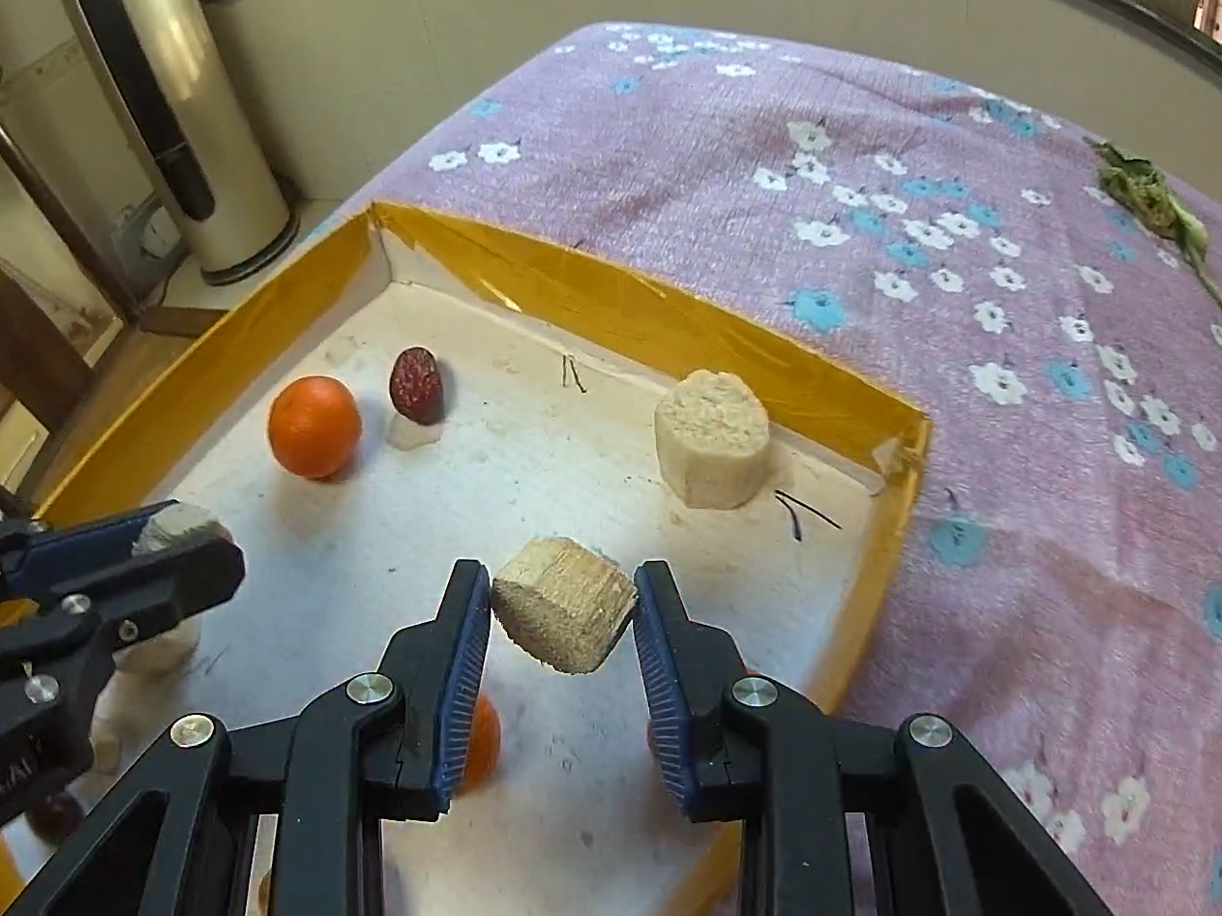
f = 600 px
Compared with the tan cut chunk at column 560, row 601, does the pale fruit chunk at column 711, row 422 need the focus ring turned more toward infinity? Answer: yes
Pulled directly away from the camera, would the tan cut chunk at column 560, row 601 lead the way ahead of the pale fruit chunk at column 711, row 422? Answer: no
